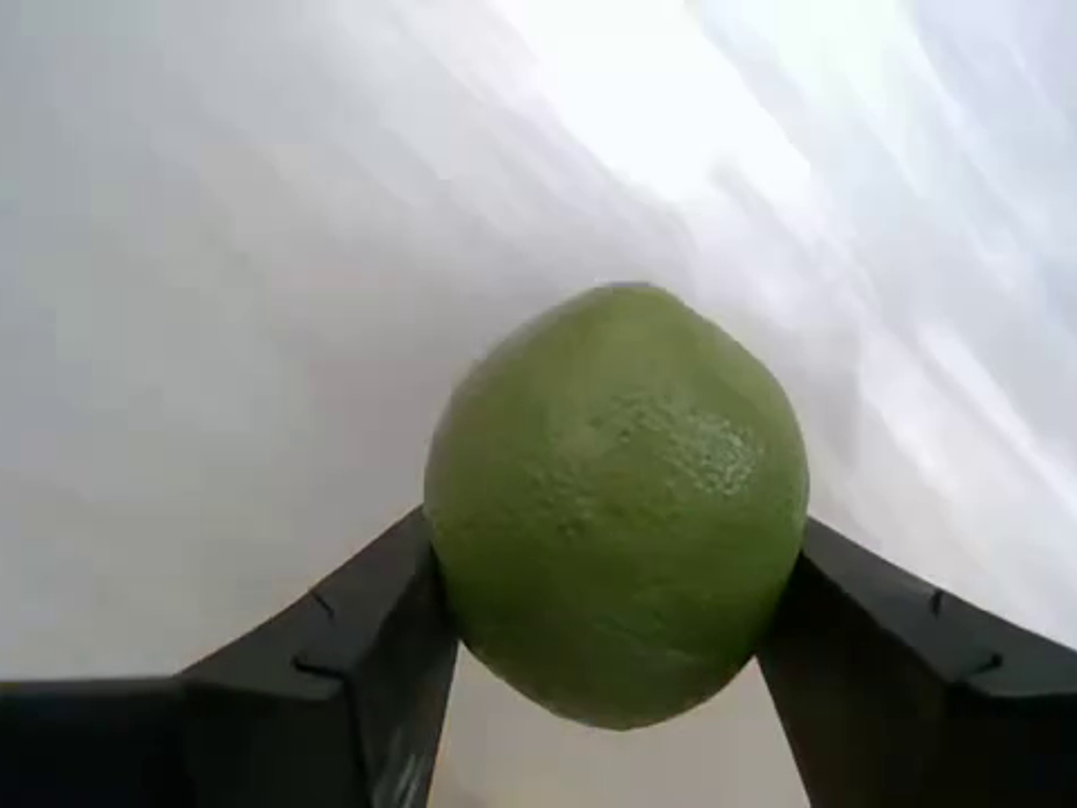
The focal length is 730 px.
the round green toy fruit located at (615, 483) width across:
4.5 centimeters
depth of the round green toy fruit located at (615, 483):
7.5 centimeters
